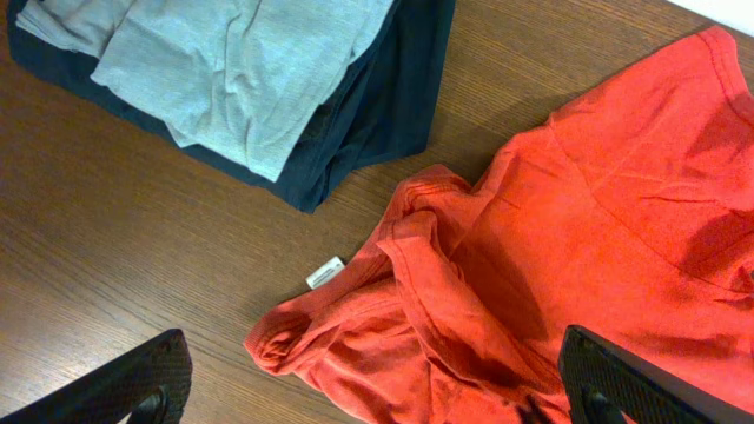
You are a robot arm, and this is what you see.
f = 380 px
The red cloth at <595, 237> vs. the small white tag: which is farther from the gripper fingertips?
The red cloth.
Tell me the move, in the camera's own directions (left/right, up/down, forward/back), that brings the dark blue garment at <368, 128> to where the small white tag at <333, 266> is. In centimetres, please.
Left by 2.9 cm; down by 10.6 cm; forward by 3.0 cm.
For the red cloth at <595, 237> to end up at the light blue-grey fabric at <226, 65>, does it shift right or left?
Left.
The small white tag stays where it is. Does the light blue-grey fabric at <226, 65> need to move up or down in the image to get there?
Down.
